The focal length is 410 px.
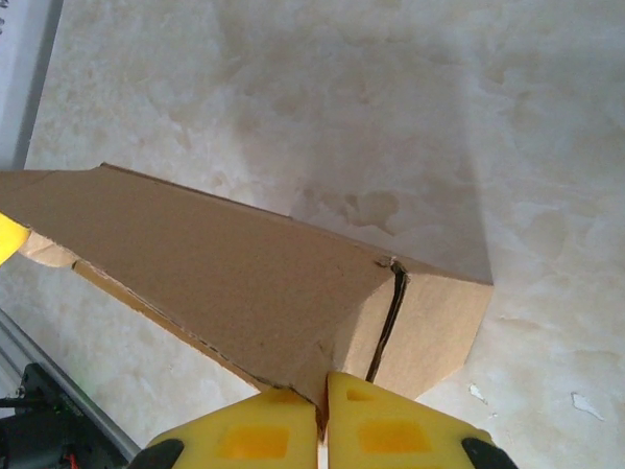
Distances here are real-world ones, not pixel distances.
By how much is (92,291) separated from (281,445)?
44.3 centimetres

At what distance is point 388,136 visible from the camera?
0.904 feet

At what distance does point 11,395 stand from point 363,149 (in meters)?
0.551

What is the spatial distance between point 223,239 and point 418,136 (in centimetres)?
18.4

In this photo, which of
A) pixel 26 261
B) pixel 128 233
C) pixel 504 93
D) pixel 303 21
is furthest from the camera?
pixel 26 261

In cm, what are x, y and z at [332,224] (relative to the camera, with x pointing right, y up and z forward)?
(1.4, 0.7, 29.3)

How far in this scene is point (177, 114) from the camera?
0.395 metres

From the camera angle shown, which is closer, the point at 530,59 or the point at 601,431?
the point at 601,431

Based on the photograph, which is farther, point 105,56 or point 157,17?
point 105,56

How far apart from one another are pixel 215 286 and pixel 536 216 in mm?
194

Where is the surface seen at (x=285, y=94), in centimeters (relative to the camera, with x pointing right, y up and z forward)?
(-2.1, 11.1, 32.7)

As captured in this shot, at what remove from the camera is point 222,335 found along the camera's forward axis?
8.4cm

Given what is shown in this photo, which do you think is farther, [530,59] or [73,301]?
[73,301]

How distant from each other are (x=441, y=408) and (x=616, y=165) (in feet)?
0.537

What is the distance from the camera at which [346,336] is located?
3.65 inches

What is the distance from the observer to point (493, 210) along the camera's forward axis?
236mm

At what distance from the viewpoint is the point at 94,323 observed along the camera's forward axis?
440 millimetres

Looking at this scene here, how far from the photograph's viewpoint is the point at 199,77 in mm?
383

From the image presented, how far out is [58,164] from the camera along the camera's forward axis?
509 mm

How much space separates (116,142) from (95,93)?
0.082m

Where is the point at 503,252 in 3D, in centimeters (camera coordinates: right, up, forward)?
(10.9, -1.0, 23.1)

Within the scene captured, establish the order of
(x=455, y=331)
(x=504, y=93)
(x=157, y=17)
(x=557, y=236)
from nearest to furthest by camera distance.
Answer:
(x=455, y=331) < (x=557, y=236) < (x=504, y=93) < (x=157, y=17)

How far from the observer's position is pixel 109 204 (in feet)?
0.479
